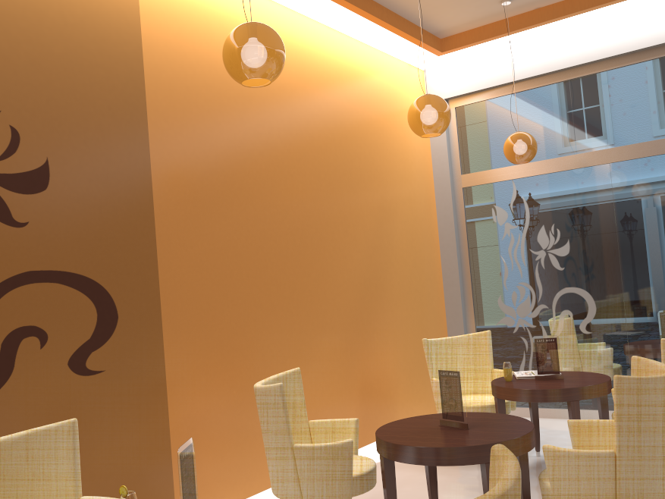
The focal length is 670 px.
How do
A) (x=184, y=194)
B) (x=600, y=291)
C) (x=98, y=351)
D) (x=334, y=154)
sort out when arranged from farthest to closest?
(x=600, y=291) → (x=334, y=154) → (x=184, y=194) → (x=98, y=351)

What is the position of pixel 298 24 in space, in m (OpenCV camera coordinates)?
(-0.29, -1.91, 5.74)

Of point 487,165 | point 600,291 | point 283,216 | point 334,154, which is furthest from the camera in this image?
point 487,165

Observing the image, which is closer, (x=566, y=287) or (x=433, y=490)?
(x=433, y=490)

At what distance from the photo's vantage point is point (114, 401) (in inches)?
152

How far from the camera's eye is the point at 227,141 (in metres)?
4.88

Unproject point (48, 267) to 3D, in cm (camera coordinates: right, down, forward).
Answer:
(-154, 10, 362)

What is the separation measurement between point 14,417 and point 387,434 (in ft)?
6.38

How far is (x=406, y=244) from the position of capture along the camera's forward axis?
690 centimetres

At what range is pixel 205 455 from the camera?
4.39 metres

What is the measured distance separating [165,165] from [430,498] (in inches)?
106

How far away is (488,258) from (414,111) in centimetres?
313

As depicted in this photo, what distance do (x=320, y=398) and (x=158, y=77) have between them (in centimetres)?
277

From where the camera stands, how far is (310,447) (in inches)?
143

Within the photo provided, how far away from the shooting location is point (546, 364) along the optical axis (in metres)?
5.16

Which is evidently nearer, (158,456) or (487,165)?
(158,456)

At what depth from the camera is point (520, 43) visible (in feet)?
23.0

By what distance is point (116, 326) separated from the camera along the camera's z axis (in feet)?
12.9

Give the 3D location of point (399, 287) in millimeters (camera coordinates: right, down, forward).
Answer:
(663, 381, 6690)

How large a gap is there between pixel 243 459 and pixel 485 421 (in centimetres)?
178

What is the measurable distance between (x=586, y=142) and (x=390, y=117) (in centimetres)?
195

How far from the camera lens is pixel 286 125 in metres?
5.46

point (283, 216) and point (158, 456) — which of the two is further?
point (283, 216)
